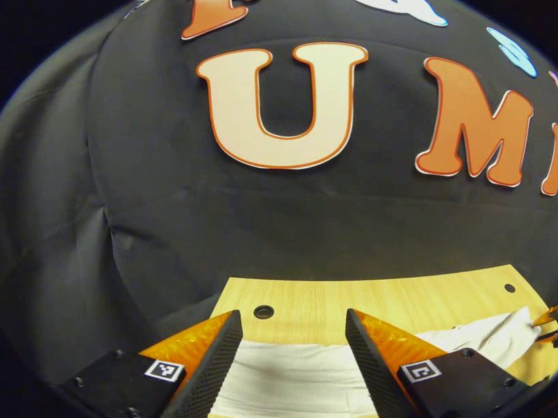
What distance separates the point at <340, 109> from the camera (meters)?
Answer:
approximately 0.365 m
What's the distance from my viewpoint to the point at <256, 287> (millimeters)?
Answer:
approximately 672 mm
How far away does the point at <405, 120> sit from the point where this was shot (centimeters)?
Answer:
approximately 34.5 cm
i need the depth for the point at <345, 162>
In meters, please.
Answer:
approximately 0.424 m
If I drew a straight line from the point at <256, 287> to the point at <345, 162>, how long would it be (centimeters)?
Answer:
approximately 51.9 cm
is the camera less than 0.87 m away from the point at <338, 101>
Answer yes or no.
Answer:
yes
